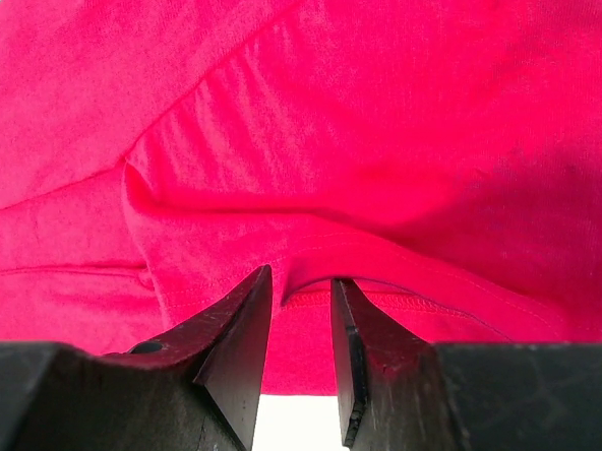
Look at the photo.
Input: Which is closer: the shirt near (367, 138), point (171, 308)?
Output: the shirt near (367, 138)
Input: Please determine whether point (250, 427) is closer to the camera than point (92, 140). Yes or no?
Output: yes
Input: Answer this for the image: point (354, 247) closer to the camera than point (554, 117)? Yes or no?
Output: no
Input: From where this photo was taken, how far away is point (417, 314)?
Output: 15.7 cm
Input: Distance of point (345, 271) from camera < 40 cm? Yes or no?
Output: yes
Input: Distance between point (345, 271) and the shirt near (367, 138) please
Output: 5.4 cm
